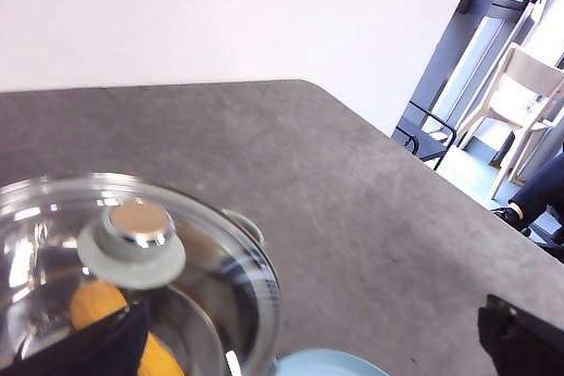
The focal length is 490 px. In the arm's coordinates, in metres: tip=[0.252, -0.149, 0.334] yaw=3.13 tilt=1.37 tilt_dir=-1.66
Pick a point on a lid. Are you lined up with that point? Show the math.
Lid: pixel (26, 268)
Where the gripper would land if lowered straight down: below the picture
Gap right in the picture ≈ -0.167 m
Gap up in the picture ≈ 0.211 m
Picture right, in the arm's axes = (cos(yaw), sin(yaw)) = (cos(3.13), sin(3.13)) = (-1.000, 0.012)
Picture up, in the arm's axes = (-sin(yaw), cos(yaw)) = (-0.012, -1.000)
Move = gap right · picture right + gap up · picture up = -0.167 · (-1.000, 0.012) + 0.211 · (-0.012, -1.000) = (0.164, -0.213) m
Target = tip + move = (0.252, -0.149) + (0.164, -0.213) = (0.416, -0.362) m
Length of the move = √(0.164² + (-0.213)²) = 0.269 m
Lined up (within 0.02 m)? 0.269 ≥ 0.02, so no
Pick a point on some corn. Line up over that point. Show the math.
Corn: pixel (142, 361)
Where the gripper would land if lowered straight down: below the picture
Gap right in the picture ≈ -0.038 m
Gap up in the picture ≈ -0.032 m (measured parallel to the ground, though from here the point appears above the landing spot)
Picture right, in the arm's axes = (cos(yaw), sin(yaw)) = (cos(3.13), sin(3.13)) = (-1.000, 0.012)
Picture up, in the arm's axes = (-sin(yaw), cos(yaw)) = (-0.012, -1.000)
Move = gap right · picture right + gap up · picture up = -0.038 · (-1.000, 0.012) + (-0.032) · (-0.012, -1.000) = (0.038, 0.032) m
Target = tip + move = (0.252, -0.149) + (0.038, 0.032) = (0.290, -0.117) m
Length of the move = √(0.038² + 0.032²) = 0.050 m
Already lined up (within 0.02 m)? 0.050 ≥ 0.02, so no
